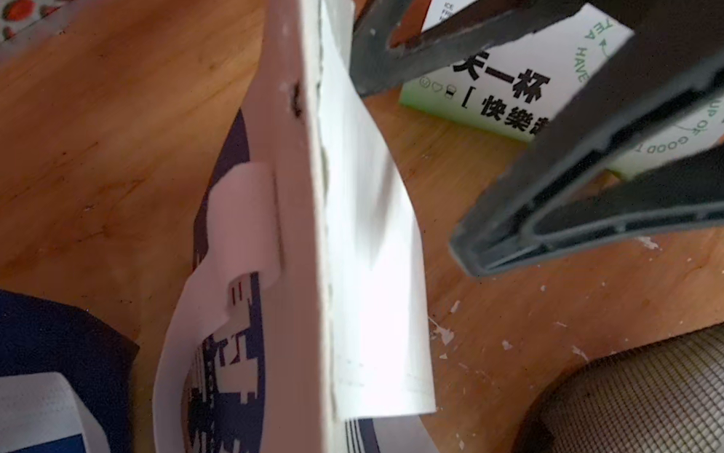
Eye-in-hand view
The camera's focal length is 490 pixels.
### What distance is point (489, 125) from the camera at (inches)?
13.7 inches

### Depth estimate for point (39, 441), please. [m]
0.169 metres

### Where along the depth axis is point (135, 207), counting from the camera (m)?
0.338 metres

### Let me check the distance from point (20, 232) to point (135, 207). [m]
0.078 metres

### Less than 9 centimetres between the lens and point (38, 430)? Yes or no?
no

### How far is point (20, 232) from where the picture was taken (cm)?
32.0 centimetres

